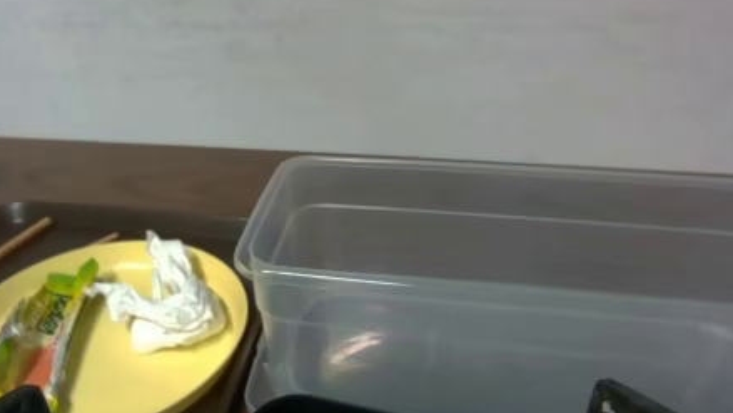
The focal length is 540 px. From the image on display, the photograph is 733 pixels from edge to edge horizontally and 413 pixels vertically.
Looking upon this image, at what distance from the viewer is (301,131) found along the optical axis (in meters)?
0.63

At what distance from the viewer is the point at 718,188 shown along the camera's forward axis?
34.3cm

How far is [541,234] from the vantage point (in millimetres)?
367

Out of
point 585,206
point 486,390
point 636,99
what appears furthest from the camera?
point 636,99

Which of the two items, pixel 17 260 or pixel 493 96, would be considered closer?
pixel 17 260

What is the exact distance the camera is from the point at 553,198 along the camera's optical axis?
35.5 cm

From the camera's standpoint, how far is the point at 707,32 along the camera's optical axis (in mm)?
545

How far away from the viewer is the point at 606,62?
56.4cm

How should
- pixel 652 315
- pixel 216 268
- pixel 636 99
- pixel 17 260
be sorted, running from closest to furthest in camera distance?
pixel 652 315 → pixel 216 268 → pixel 17 260 → pixel 636 99

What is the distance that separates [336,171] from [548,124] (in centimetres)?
33.0

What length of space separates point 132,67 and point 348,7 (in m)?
0.26

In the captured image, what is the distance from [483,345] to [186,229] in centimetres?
29.5

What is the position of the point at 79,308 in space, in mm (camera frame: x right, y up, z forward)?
(-194, -69, 344)

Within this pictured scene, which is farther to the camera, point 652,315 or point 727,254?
point 727,254

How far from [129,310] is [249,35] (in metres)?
0.35

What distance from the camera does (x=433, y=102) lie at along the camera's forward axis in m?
0.60

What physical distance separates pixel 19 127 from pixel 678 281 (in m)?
0.73

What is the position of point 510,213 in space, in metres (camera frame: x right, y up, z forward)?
(0.091, -0.005, 0.361)

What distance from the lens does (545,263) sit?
0.38 metres

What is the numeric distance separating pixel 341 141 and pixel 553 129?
227mm

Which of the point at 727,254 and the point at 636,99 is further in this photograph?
the point at 636,99

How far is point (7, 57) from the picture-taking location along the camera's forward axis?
614 millimetres

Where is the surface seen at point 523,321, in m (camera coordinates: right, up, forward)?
(0.071, -0.053, 0.254)
